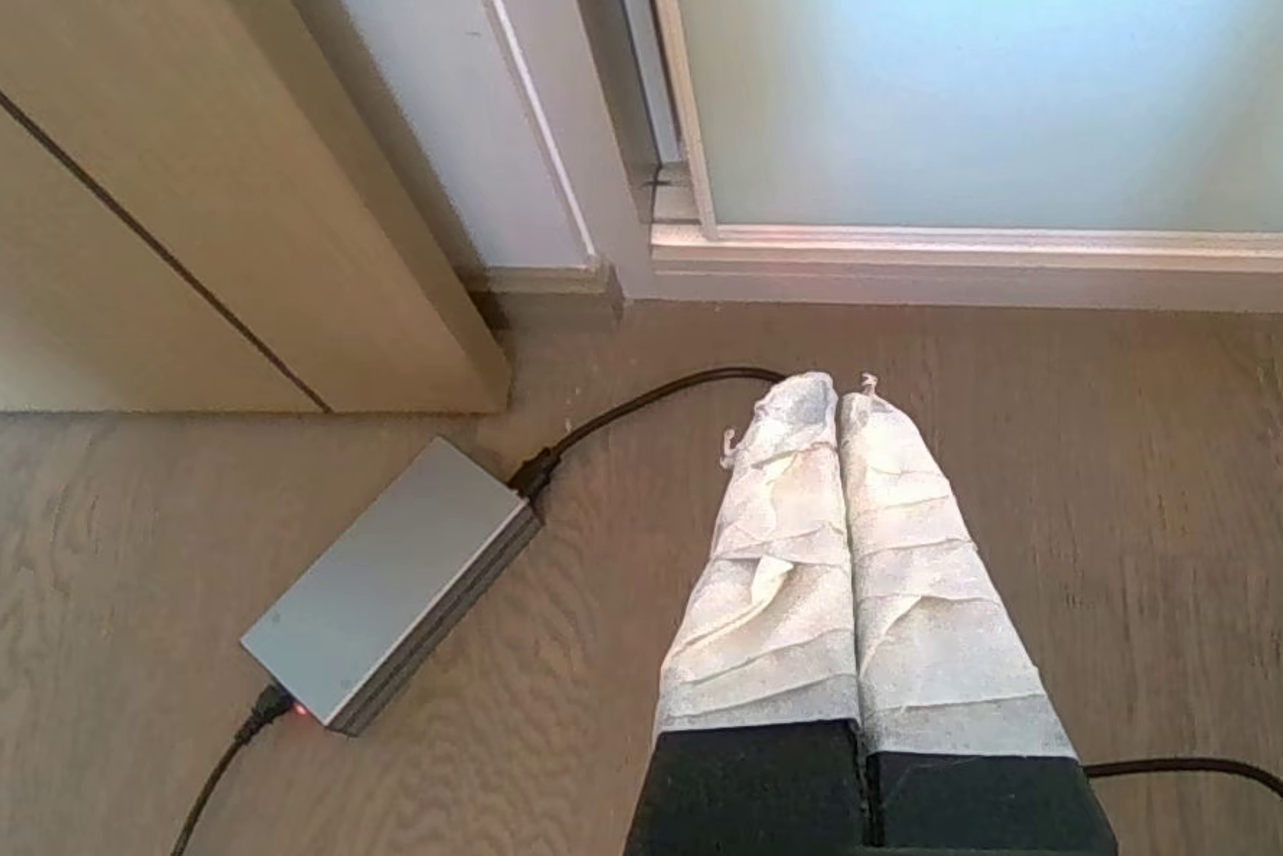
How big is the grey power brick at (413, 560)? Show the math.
Actual span ≈ 21.8 cm
Endpoints: (290, 696), (491, 475)
Span in pixels = √((491 − 290)² + (696 − 475)²) = 299 px
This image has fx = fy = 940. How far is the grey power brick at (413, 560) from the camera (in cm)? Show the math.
Depth = focal length × actual span / span in pixels = 940 × 21.8 / 299 = 68.5 cm
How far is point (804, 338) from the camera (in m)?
0.847
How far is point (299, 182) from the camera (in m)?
0.536
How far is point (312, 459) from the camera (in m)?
0.836
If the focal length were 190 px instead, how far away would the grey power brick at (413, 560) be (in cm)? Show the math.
Depth = focal length × actual span / span in pixels = 190 × 21.8 / 299 = 13.9 cm
